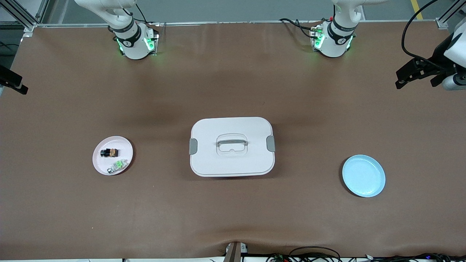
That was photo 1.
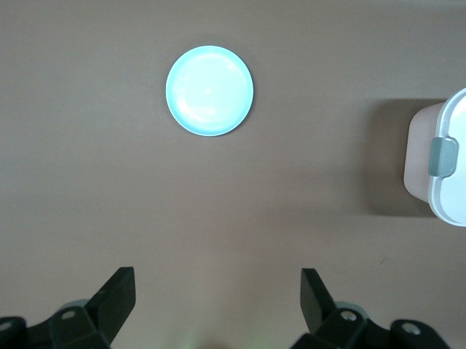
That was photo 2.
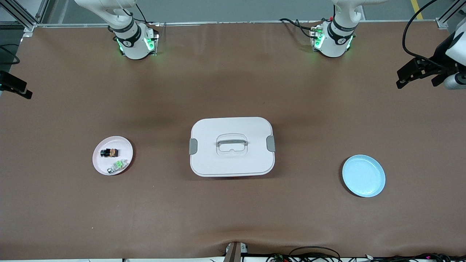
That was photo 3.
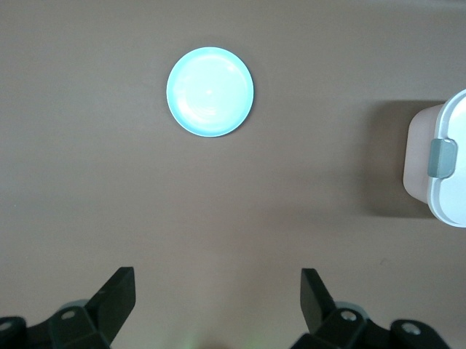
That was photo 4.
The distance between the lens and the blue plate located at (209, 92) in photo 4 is 60.9 cm.
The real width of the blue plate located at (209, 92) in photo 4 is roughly 18.6 cm.
